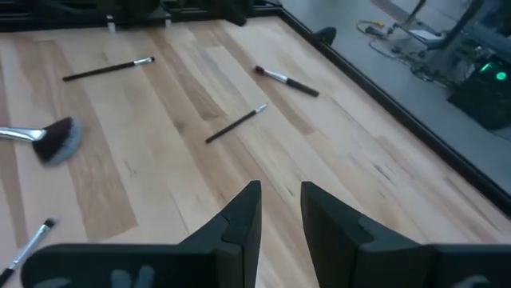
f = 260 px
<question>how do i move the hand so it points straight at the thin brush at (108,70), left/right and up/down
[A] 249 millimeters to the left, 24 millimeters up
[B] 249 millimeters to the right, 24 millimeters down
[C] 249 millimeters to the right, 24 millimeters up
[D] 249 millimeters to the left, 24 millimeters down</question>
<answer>[A]</answer>
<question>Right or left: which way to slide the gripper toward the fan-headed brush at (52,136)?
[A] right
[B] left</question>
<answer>[B]</answer>
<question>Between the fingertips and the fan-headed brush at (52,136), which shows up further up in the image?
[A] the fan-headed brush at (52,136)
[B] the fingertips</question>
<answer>[A]</answer>
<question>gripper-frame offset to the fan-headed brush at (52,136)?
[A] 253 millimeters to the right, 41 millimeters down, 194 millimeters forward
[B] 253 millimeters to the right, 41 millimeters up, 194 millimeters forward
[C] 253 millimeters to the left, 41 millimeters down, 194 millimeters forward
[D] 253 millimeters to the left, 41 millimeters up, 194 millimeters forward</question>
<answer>[C]</answer>
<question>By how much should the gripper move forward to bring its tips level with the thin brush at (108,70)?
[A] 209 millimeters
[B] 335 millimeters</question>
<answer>[B]</answer>
